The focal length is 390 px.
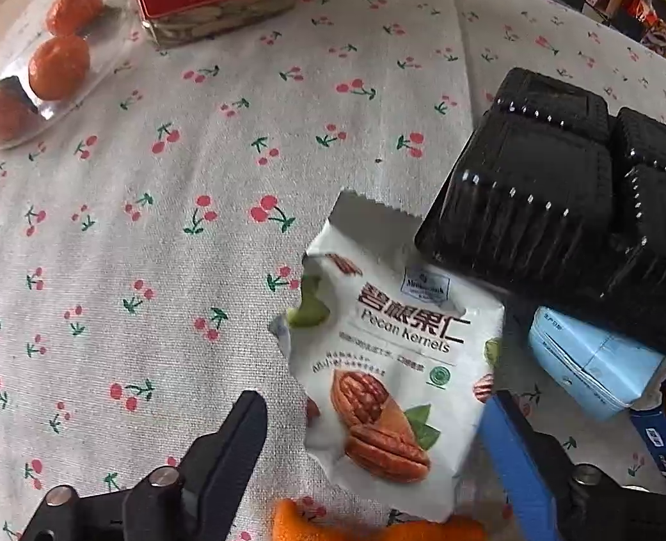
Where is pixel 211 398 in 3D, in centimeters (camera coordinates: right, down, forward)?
(-4.4, 4.5, 13.0)

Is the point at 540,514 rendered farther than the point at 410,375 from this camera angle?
No

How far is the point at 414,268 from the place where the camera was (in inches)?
4.73

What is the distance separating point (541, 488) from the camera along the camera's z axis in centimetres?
6.4

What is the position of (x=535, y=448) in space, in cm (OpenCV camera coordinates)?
(4.6, 4.1, 7.6)

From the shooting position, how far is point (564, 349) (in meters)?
0.115

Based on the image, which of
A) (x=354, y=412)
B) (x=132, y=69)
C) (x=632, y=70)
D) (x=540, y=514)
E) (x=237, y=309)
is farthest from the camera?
(x=632, y=70)

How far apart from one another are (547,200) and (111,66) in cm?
22.3

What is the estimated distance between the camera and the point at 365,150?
16.2 cm

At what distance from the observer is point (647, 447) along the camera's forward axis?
0.132 meters

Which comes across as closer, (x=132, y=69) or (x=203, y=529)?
(x=203, y=529)

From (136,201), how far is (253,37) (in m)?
0.108

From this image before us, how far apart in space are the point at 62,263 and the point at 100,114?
7.9cm

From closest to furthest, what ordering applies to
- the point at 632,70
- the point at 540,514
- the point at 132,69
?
the point at 540,514
the point at 132,69
the point at 632,70

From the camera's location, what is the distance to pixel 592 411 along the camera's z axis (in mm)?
119

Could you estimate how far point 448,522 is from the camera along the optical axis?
10.8 centimetres

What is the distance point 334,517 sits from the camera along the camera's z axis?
0.118 metres

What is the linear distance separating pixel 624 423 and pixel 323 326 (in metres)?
0.150

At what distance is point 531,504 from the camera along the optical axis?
67 mm

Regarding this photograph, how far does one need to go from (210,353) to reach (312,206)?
0.068 m

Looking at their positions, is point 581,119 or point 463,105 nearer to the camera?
point 581,119

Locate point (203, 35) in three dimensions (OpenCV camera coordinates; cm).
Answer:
(-7.5, -13.0, 18.2)

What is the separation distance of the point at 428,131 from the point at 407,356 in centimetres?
10.7
